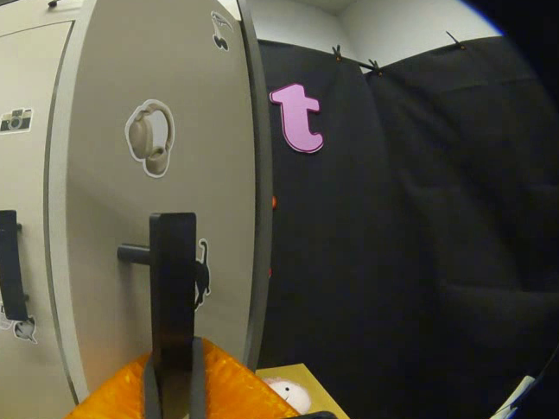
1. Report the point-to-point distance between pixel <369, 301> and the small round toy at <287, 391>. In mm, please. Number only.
322
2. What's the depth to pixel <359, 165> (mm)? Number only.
533
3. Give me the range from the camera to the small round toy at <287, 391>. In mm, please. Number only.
268
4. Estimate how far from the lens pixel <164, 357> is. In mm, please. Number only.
92
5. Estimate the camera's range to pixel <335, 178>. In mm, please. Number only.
506
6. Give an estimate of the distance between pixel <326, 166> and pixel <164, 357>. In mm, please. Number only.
454
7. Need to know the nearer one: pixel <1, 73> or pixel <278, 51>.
pixel <1, 73>
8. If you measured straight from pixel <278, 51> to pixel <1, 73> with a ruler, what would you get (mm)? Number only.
482
